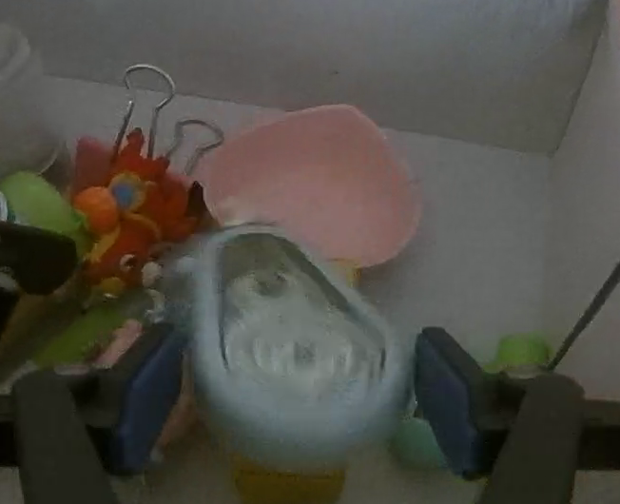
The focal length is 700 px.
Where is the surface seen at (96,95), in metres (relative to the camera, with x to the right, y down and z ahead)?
(-0.091, -0.065, 0.287)

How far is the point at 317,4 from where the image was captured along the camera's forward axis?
23.7 centimetres

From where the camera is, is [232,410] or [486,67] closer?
[232,410]

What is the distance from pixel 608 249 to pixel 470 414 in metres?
0.094

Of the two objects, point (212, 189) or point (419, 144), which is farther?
point (419, 144)

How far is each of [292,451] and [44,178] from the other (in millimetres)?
155

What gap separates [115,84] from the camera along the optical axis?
0.289 metres

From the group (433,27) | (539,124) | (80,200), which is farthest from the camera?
(539,124)

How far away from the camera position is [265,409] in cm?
12.6

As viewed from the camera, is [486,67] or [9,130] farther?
[486,67]

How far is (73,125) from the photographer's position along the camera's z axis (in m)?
0.279

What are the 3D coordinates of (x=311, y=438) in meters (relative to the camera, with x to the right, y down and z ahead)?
(0.000, 0.034, 0.125)

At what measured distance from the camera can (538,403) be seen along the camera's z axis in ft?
0.288

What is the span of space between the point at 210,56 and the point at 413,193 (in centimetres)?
9.8

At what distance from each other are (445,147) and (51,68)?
0.172 metres

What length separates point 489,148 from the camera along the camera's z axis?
0.271 metres

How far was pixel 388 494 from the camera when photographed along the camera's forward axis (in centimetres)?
20.3

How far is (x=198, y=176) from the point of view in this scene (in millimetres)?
234

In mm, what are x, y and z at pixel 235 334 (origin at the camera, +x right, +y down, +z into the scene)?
(-14, 16, 135)

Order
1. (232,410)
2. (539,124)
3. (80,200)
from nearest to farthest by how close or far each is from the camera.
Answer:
1. (232,410)
2. (80,200)
3. (539,124)

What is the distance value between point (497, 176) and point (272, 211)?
9.3 centimetres

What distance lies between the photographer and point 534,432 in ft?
0.264

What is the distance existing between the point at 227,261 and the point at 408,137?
0.487ft
